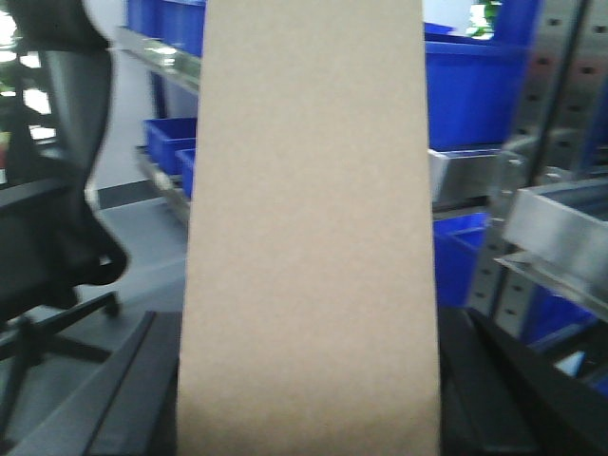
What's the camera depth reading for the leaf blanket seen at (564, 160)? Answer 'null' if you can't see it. null
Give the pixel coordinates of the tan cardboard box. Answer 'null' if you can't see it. (308, 190)
